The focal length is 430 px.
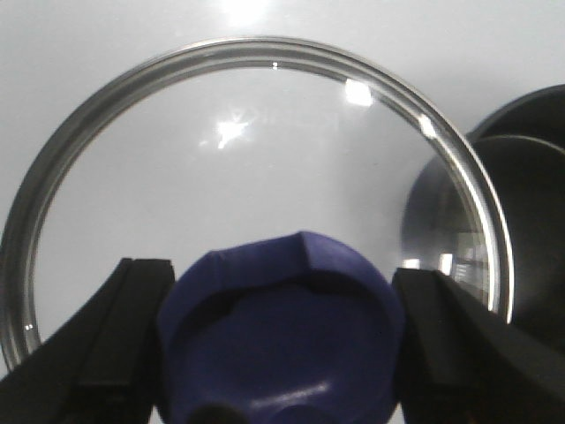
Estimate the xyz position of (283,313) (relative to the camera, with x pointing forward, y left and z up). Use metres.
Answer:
(0.088, 0.000, -0.024)

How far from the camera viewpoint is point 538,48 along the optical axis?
0.318 metres

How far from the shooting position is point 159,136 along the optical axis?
12.48 inches

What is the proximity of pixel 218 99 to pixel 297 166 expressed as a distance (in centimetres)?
7.7

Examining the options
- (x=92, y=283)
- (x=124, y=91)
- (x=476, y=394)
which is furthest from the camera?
(x=92, y=283)

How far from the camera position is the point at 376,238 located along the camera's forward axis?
313 mm

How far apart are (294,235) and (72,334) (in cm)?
4.5

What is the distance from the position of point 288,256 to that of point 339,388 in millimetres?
28

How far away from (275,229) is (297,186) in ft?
0.113

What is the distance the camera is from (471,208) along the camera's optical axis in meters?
0.168

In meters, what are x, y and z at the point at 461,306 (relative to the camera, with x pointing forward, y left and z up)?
(0.089, -0.036, -0.023)

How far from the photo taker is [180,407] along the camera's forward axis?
0.273 feet

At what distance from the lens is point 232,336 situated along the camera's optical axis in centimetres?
8.7

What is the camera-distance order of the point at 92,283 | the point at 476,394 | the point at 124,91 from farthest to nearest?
the point at 92,283 → the point at 124,91 → the point at 476,394

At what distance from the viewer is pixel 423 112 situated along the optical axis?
16.6 cm

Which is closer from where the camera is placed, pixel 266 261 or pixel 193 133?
pixel 266 261

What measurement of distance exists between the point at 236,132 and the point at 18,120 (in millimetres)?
157

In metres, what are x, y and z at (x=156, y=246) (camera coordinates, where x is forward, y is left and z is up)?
(0.312, 0.091, -0.039)

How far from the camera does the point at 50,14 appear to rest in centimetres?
32.1

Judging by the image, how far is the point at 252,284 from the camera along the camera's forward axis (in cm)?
8.4

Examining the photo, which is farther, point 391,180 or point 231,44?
point 391,180

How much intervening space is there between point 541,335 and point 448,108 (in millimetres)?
174

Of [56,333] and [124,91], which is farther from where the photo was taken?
[124,91]
